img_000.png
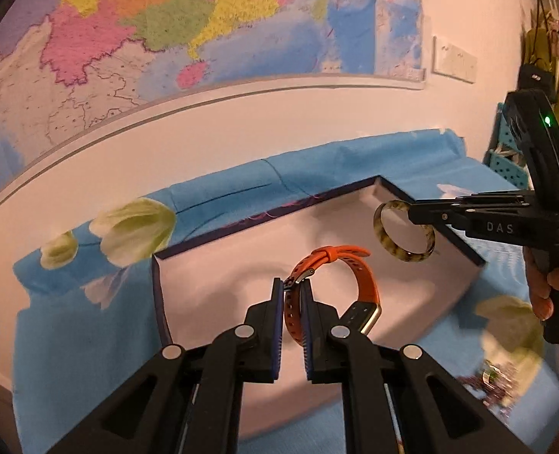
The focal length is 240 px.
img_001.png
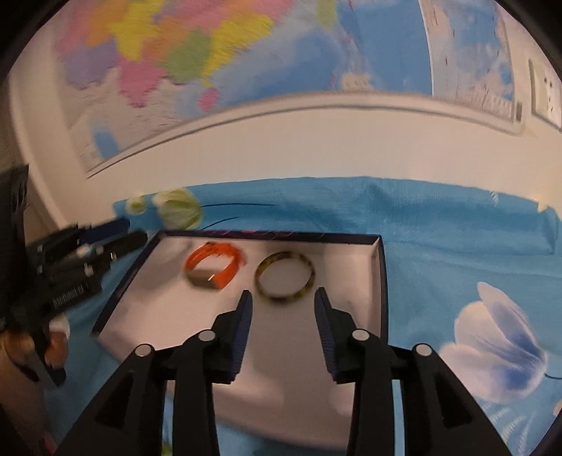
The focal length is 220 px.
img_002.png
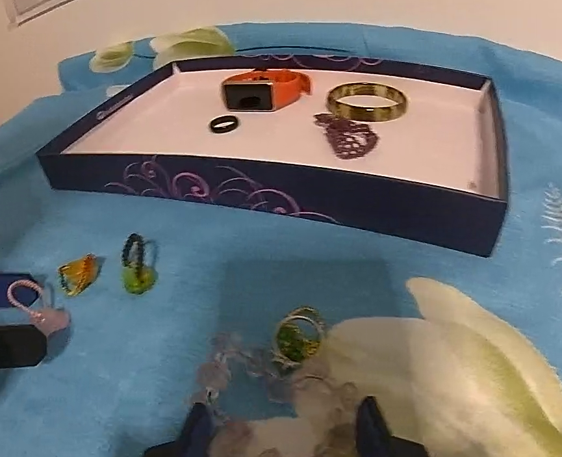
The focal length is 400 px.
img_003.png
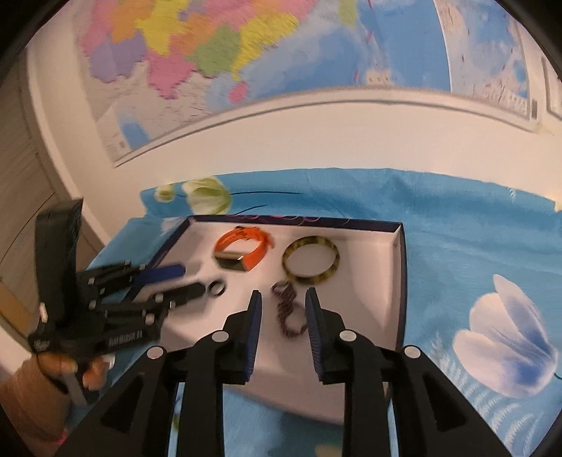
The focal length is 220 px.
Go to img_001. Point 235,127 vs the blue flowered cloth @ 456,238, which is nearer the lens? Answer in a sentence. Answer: When point 235,127 and the blue flowered cloth @ 456,238 are compared by distance to the camera, the closer is the blue flowered cloth @ 456,238.
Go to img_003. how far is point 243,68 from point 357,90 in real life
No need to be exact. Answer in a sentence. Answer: Measured point to point, point 357,90 and point 243,68 are 6 in apart.
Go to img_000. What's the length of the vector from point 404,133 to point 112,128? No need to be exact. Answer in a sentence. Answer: Measured in 3D, the distance from point 404,133 to point 112,128 is 19 in.
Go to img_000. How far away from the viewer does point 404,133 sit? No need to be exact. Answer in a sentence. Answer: From where the picture was taken, point 404,133 is about 16 in away.
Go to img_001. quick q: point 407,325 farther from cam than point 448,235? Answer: no
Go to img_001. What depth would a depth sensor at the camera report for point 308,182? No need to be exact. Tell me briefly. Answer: The photo places point 308,182 at a depth of 11 in.
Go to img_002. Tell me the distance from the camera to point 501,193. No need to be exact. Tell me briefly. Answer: Point 501,193 appears at a camera distance of 6 in.
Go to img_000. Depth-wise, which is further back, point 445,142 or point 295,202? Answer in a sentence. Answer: Checking point 445,142 against point 295,202, the farther from the camera turns out to be point 445,142.
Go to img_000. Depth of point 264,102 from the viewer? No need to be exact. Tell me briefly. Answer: In camera coordinates, point 264,102 has a depth of 11 in.
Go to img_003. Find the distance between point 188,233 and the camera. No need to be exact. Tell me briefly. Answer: Point 188,233 is at a depth of 12 in.
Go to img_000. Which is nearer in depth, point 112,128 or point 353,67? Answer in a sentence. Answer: Out of point 112,128 and point 353,67, closest to the camera is point 112,128.
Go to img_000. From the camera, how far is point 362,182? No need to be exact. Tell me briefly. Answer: The range from the camera to point 362,182 is 11 in.
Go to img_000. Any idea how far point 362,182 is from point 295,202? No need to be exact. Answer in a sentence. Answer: The direct distance between point 362,182 and point 295,202 works out to 4 in.
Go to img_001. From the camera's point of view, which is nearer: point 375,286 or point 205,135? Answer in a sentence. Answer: Of point 375,286 and point 205,135, the one in front from the camera's view is point 375,286.
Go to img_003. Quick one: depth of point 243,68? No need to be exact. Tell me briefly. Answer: The camera is separated from point 243,68 by 8 in.
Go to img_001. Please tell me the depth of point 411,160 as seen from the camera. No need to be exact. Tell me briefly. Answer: The camera is separated from point 411,160 by 9 in.
